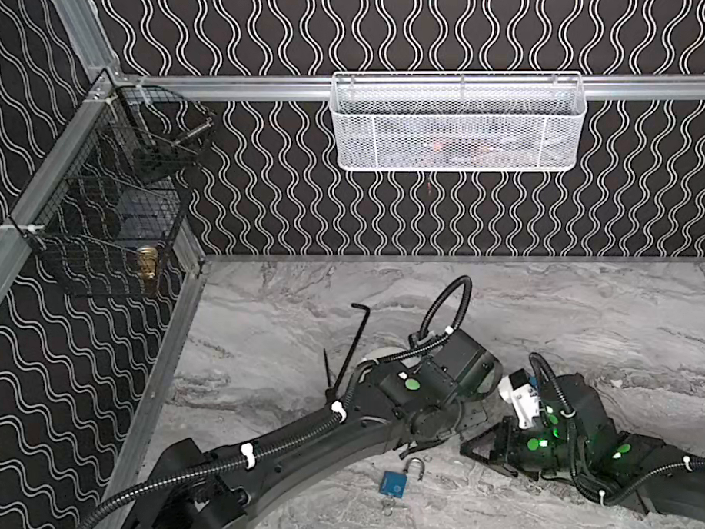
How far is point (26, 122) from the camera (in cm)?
76.5
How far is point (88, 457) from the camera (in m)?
0.903
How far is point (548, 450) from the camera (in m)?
0.724
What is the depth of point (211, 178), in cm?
110.7
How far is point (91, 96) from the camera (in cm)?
90.2
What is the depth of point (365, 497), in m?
0.898
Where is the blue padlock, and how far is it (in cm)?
(392, 483), 90.8 cm
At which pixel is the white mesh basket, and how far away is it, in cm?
(527, 129), 95.9 cm
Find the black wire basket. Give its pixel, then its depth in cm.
(114, 221), 93.1 cm
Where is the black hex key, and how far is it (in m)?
(358, 334), 1.101 m
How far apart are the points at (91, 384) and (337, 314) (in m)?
0.430
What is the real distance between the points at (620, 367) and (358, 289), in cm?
53.4
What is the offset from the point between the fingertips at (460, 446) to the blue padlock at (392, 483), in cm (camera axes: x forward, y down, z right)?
8.3, 7.7, -10.5
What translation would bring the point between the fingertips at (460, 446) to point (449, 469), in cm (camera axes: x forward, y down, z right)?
10.3, 6.0, -1.5
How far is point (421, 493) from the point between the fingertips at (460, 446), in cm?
13.8
